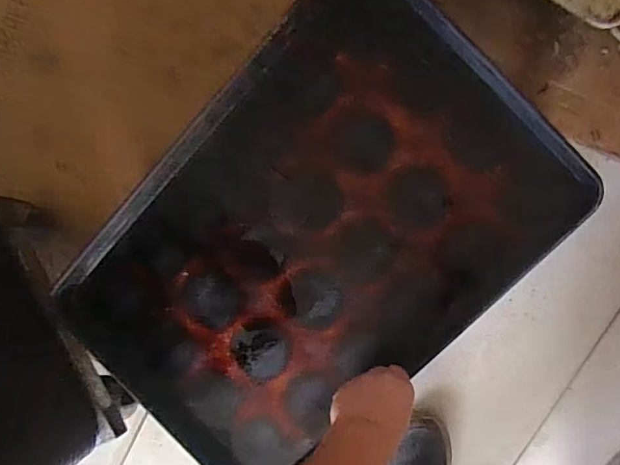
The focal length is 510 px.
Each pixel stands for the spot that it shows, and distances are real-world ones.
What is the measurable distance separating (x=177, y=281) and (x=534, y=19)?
62.4 cm

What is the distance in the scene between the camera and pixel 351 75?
61.6 centimetres

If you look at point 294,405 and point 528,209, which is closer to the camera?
point 528,209

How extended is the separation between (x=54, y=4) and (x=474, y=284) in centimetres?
81.3

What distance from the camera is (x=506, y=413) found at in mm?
767

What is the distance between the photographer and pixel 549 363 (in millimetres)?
740

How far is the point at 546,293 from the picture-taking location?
29.38 inches

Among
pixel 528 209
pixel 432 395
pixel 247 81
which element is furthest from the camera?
pixel 432 395

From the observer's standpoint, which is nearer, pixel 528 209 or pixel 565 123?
pixel 528 209

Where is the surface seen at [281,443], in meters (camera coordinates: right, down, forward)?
(-0.037, 0.281, 0.659)

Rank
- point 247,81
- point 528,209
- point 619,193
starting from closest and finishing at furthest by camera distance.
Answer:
point 528,209
point 247,81
point 619,193

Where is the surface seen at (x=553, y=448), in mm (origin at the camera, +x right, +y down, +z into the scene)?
(390, 347, 737)

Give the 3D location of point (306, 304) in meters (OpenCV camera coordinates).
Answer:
(-0.003, 0.093, 0.641)

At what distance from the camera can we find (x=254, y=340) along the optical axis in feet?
2.18

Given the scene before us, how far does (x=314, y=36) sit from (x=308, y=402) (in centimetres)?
44.0

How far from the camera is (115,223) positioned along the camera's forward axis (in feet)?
2.21

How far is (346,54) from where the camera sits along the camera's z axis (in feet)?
2.02

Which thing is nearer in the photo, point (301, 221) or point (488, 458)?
point (301, 221)

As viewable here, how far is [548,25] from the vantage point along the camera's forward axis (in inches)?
28.59

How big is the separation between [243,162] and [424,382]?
44.4 centimetres

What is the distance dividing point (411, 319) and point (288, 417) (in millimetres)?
209

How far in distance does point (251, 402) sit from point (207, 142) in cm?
33.8

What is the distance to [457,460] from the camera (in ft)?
2.58
